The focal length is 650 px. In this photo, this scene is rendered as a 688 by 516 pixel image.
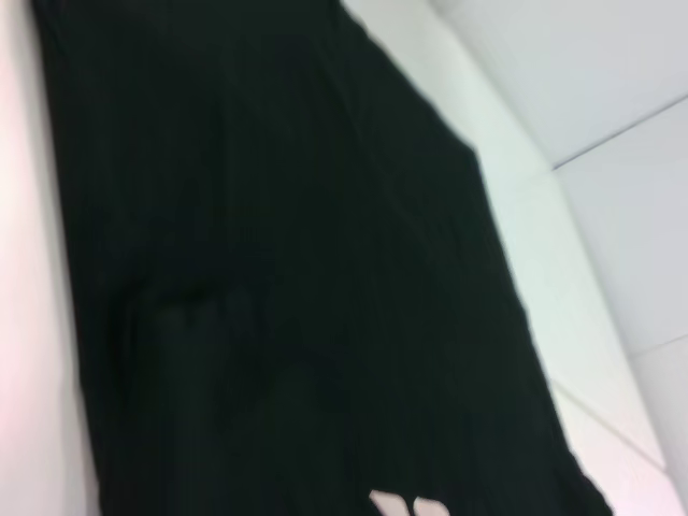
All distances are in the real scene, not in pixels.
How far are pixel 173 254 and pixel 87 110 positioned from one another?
68mm

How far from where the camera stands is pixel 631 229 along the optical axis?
3.261 feet

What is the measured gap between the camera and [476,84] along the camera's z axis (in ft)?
3.051

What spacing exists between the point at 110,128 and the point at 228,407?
0.125 metres

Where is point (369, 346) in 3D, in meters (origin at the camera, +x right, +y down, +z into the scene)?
(0.018, 0.047, 0.362)

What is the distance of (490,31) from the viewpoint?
919mm

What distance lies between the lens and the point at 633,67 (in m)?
0.956

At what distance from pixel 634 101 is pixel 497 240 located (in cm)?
49.8

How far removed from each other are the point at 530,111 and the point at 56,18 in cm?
85.9

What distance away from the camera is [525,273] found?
0.706m

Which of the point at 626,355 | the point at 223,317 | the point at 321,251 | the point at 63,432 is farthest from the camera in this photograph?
the point at 626,355

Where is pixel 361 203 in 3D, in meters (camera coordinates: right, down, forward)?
(0.017, -0.039, 0.443)

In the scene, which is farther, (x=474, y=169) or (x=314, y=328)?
(x=474, y=169)

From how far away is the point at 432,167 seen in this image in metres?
0.604

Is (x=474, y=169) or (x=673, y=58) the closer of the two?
(x=474, y=169)

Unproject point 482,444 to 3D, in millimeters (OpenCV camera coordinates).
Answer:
(93, 117, 420)

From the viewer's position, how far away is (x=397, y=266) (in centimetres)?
44.1

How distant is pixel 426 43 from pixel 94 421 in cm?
70.1

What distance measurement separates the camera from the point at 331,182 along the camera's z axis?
0.419 meters

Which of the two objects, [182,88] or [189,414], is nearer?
[189,414]

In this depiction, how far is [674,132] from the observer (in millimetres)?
1003

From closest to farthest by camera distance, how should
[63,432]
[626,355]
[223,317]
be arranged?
1. [63,432]
2. [223,317]
3. [626,355]

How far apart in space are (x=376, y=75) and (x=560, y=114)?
53.0 cm
